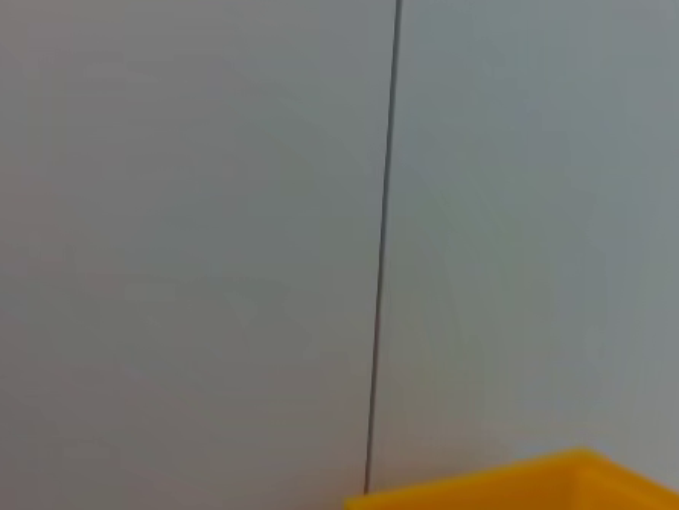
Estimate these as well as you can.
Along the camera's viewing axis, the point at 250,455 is 40 centimeters out.
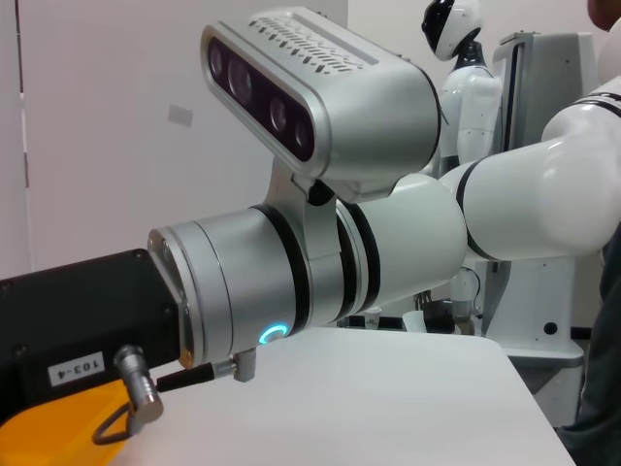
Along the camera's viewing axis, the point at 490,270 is 199 centimeters out.
